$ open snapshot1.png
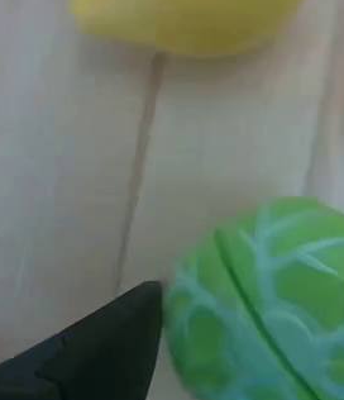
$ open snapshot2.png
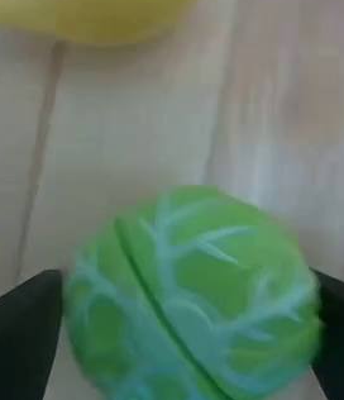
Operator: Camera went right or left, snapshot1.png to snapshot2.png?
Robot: Right
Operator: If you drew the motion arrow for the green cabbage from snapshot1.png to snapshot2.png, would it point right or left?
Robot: Left
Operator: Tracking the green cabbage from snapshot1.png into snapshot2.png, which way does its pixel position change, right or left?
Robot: Left
